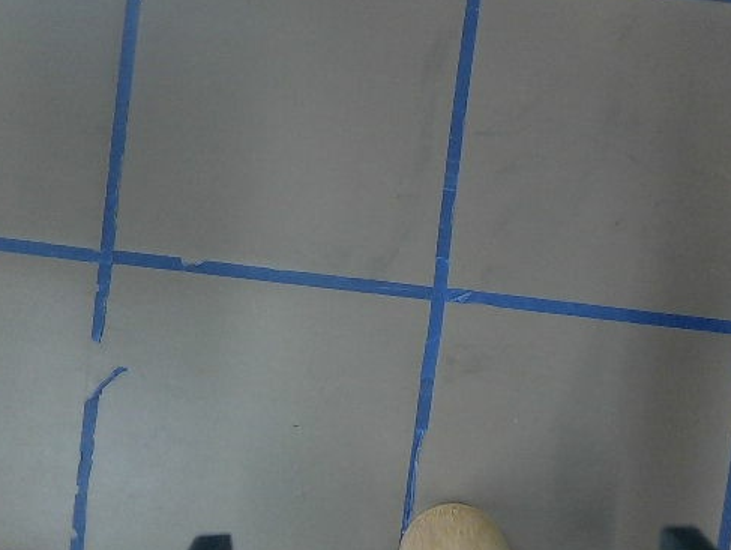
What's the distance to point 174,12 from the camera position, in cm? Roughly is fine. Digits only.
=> 51
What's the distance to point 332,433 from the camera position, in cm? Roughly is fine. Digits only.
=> 52
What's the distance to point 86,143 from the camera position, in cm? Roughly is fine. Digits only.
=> 52
